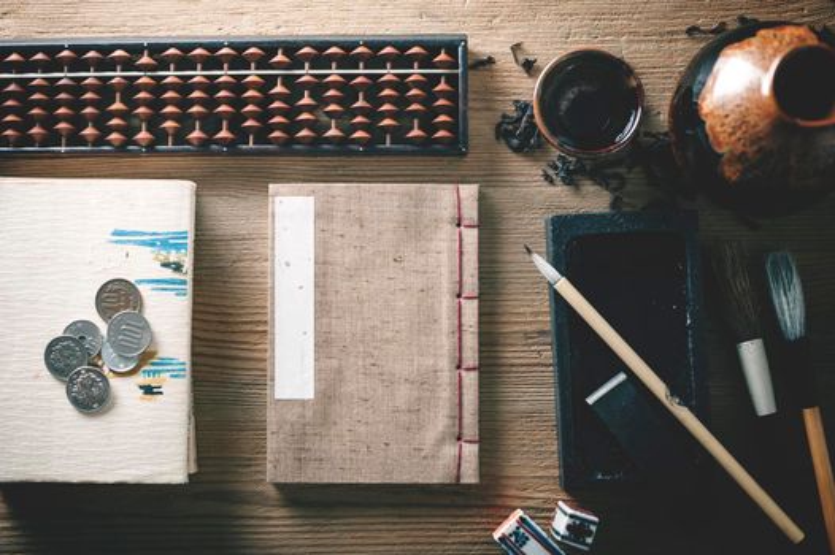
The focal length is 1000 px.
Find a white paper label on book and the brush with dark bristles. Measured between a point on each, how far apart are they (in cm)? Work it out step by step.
White paper label on book: at (294, 297), depth ≈ 51.8 cm
Brush with dark bristles: at (665, 397), depth ≈ 49.7 cm
Offset in the image plane ≈ 19.3 cm
Depth offset = 51.8 - 49.7 = 2.1 cm
Straight-line distance = √(offset in the image plane² + depth offset²) = √(19.3² + 2.1²) = 19.4 cm
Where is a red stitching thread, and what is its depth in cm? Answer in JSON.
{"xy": [459, 332], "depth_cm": 51.7}
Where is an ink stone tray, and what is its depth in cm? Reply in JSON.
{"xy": [645, 319], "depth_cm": 51.7}
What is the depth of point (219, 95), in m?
0.514
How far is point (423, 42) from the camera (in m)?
0.514
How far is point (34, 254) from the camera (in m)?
0.514
